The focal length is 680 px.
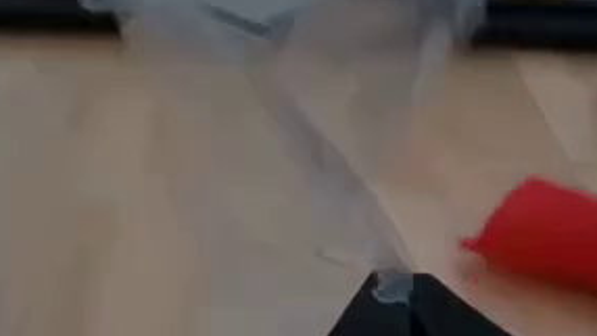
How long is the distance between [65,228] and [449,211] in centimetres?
19.8

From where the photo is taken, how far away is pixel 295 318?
297 mm

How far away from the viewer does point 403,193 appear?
1.229ft

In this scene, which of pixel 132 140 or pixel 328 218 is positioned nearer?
pixel 328 218

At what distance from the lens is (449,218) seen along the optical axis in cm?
35.8

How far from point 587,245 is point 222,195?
7.37 inches

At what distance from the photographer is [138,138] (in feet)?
1.34

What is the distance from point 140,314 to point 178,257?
0.04 meters

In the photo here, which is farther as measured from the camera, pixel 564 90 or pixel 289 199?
pixel 564 90

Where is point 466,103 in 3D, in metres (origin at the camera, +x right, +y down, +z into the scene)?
(0.116, -0.044, 0.458)

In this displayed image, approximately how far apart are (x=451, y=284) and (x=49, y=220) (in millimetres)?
202

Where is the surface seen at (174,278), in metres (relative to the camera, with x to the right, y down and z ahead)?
(-0.057, 0.051, 0.316)

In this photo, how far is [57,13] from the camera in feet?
1.68

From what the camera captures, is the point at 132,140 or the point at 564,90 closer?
the point at 132,140

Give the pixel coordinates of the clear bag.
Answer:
(391, 286)

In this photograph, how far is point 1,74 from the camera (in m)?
0.47

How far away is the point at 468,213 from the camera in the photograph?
1.183 feet

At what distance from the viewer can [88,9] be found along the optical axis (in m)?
0.51
